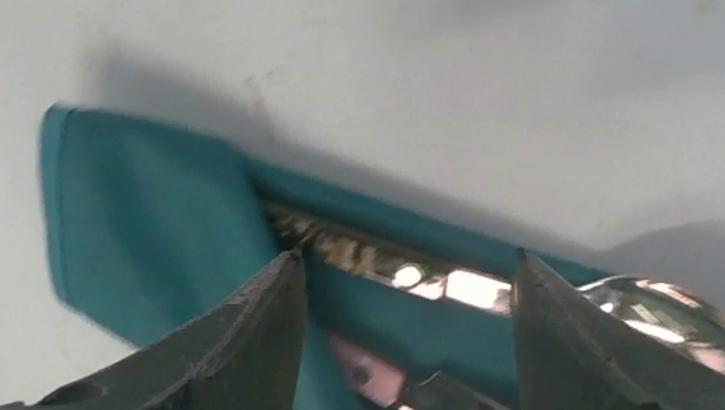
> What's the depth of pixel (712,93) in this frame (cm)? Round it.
Approx. 16 cm.
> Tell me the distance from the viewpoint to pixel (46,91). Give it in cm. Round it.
Approx. 26 cm.
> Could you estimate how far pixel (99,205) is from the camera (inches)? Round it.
Approx. 9 in.
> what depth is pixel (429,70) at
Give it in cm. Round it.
Approx. 20 cm.
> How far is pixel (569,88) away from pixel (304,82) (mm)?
Approx. 85 mm.
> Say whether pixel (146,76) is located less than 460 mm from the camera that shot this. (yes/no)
Yes.
